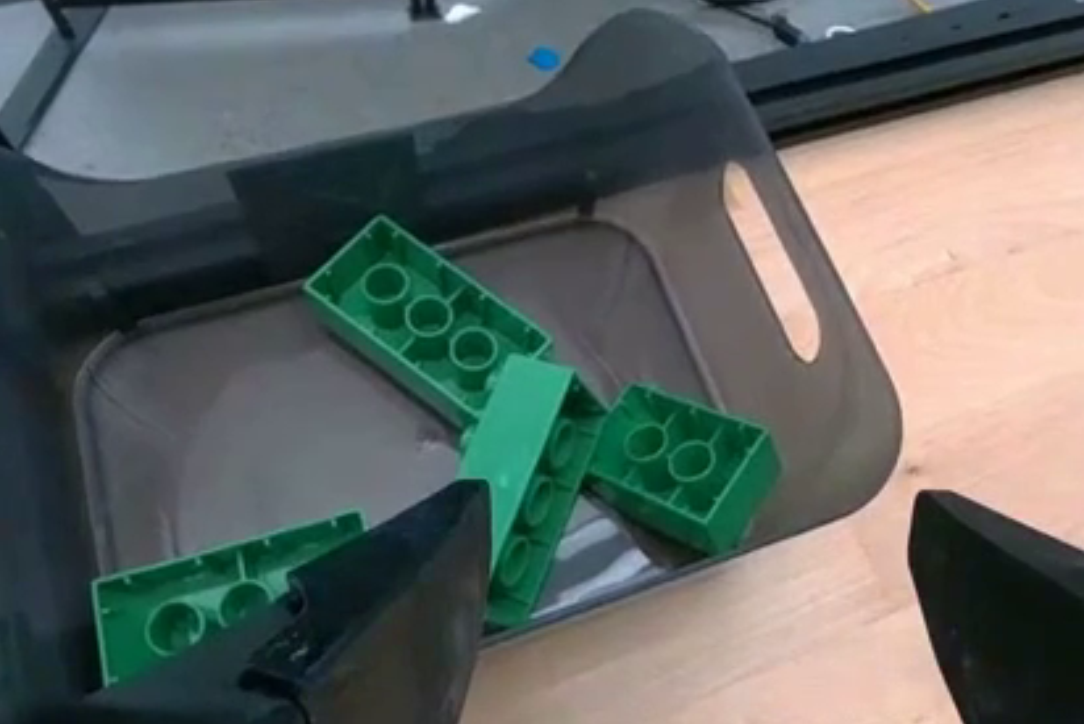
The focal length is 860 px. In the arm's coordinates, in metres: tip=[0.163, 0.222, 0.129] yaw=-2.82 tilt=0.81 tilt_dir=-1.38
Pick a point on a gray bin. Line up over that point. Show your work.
Gray bin: at (822, 356)
Going straight down, the gripper lands at: (601, 681)
Gap right in the image ≈ 0.046 m
Gap up in the image ≈ 0.067 m
Image right, in the arm's axes = (cos(yaw), sin(yaw)) = (cos(-2.82), sin(-2.82)) = (-0.949, -0.316)
Image up, in the arm's axes = (-sin(yaw), cos(yaw)) = (0.316, -0.949)
Move = gap right × image right + gap up × image up = 0.046 × (-0.949, -0.316) + 0.067 × (0.316, -0.949) = (-0.022, -0.078) m
New position = tip + move = (0.163, 0.222) + (-0.022, -0.078) = (0.141, 0.144) m
Distance to move = √((-0.022)² + (-0.078)²) = 0.081 m
Already lined up (within 0.02 m)? 0.081 ≥ 0.02, so no
